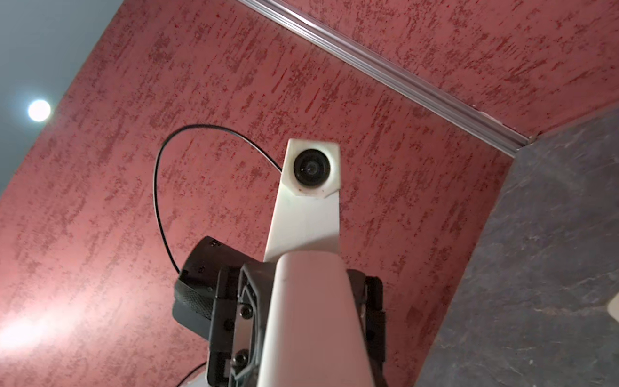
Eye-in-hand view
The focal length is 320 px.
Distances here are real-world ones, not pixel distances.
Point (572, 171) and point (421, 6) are 0.34 m apart.
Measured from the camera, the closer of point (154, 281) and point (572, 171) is point (572, 171).
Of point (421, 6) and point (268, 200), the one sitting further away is point (268, 200).
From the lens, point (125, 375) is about 0.63 m away.
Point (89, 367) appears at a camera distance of 0.63 m.
